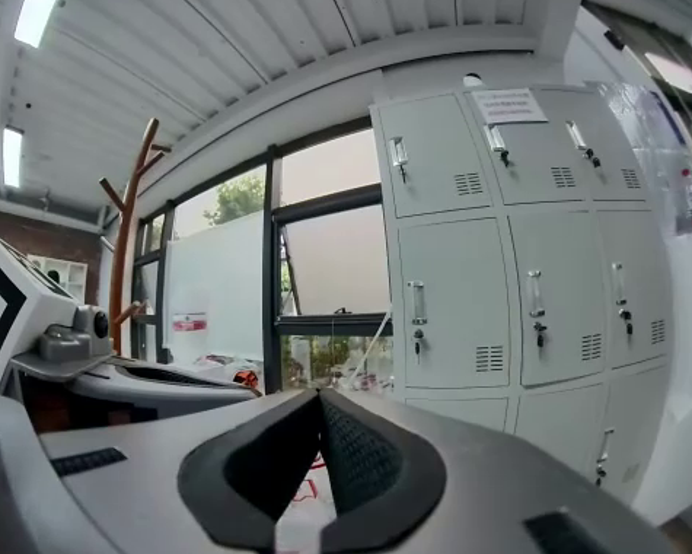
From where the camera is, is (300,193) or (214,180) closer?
(300,193)

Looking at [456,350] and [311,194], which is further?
[311,194]

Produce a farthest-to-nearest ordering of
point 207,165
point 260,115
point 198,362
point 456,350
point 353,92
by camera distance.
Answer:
point 207,165
point 260,115
point 353,92
point 198,362
point 456,350

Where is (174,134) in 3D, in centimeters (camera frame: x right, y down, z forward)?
(-167.3, -144.6, 158.5)

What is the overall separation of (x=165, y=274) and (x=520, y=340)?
9.811ft

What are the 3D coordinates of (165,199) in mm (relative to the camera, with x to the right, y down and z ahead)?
(-2261, -1012, 2169)

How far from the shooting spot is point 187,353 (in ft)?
3.348

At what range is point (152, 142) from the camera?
43.7 centimetres

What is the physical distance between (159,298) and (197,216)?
3.528 ft

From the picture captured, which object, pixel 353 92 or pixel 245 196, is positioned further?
pixel 245 196

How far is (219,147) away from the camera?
163.3 centimetres

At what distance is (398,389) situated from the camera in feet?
1.756

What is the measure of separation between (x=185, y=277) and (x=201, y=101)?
5.668 feet

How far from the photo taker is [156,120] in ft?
1.431

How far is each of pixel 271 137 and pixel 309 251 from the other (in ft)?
3.490

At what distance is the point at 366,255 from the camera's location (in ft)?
4.770

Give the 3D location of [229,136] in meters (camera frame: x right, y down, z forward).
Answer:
(-0.985, -1.239, 1.567)

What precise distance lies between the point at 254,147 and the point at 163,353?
2.415 metres

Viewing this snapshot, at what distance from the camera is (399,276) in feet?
1.887

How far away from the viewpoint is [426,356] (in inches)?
20.74

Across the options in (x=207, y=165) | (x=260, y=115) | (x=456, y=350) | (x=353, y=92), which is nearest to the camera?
(x=456, y=350)

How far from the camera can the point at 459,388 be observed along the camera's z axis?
1.603ft

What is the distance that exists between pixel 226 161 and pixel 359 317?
1.897m
